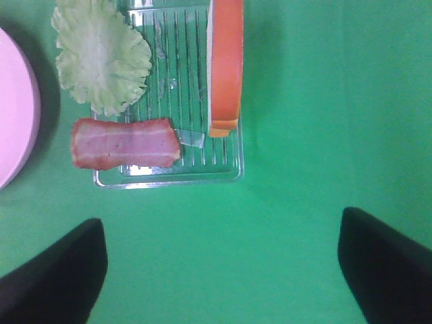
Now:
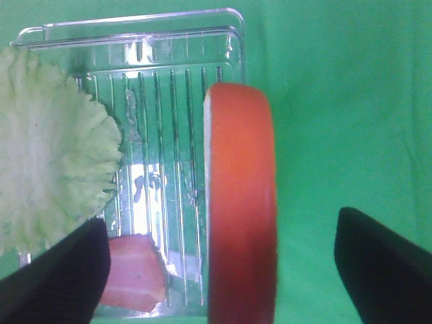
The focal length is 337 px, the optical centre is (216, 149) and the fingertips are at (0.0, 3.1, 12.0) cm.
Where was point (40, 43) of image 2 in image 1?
out of view
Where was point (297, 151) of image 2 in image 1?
[268, 65]
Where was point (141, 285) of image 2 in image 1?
[163, 150]
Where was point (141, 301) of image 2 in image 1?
[163, 160]
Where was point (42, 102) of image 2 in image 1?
[103, 24]
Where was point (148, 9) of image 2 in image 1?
out of view
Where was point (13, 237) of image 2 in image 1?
[89, 96]
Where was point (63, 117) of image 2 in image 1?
[114, 37]
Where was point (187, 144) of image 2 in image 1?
[195, 59]
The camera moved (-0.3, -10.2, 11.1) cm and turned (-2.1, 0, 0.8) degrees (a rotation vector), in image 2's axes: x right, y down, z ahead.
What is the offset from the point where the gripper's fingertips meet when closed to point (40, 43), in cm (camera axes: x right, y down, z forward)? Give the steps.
Match in image 1: out of view, so can't triangulate
Depth by eye ~ 20.0 cm
Right of the camera ~ -10.3 cm
Down from the camera ~ -6.2 cm
From the fingertips = (right, down, depth) - fingertips = (-10.3, -6.2, 20.0) - (0.0, 3.1, 12.0) = (-10.3, -9.3, 8.0) cm
Between the fingers? no
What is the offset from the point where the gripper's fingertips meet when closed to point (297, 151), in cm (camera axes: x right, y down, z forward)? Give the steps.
Match in image 1: (268, 65)
Lens distortion: small
Without the rotation = (268, 65) rotated by (2.1, 0, -0.8) degrees = (267, 51)
Shift in y = 51 - 151 = -100 px
Pixels from centre = 51 - 149 = -98 px
Depth = (focal length * move down - pixels from centre * move ahead) / shift = (337 * (-10.2) - (-98) * 11.1) / (-100) = (-3437.4 - (-1087.8)) / (-100) = -2349.6 / (-100) = 23.5 cm
Right of the camera = (x - centre x) * depth / focal length = (297 - 216) * 23.5 / 337 = 5.6 cm
Down from the camera = (y - centre y) * depth / focal length = (151 - 149) * 23.5 / 337 = 0.1 cm
From the fingertips = (right, down, depth) - fingertips = (5.6, 0.1, 23.5) - (0.0, 3.1, 12.0) = (5.6, -3.0, 11.5) cm
Between the fingers? no
